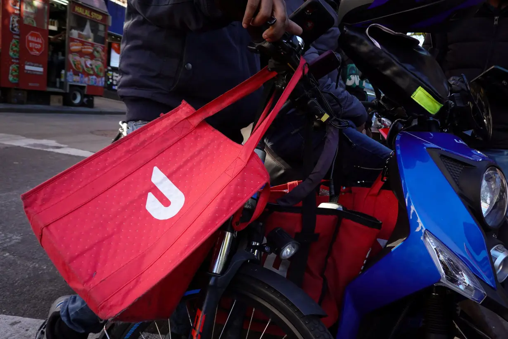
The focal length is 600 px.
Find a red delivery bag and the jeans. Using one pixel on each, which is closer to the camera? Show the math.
Red delivery bag: pixel (149, 206), depth ≈ 116.9 cm
Jeans: pixel (75, 302), depth ≈ 139.7 cm
Comparison: 116.9 < 139.7
Closer to the camera: red delivery bag
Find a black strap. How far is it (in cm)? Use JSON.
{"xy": [306, 215], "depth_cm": 129.8}
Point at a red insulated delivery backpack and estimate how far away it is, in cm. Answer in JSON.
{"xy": [323, 248], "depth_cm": 133.4}
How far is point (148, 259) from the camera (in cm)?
110.5
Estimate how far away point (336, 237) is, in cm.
131.4
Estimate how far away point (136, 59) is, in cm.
148.1
